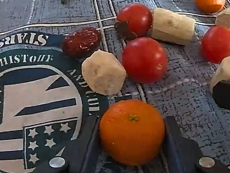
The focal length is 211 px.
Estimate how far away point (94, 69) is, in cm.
13.2
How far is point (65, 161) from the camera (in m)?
0.076
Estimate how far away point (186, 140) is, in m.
0.091
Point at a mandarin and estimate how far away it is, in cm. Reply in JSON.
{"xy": [131, 132], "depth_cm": 9.7}
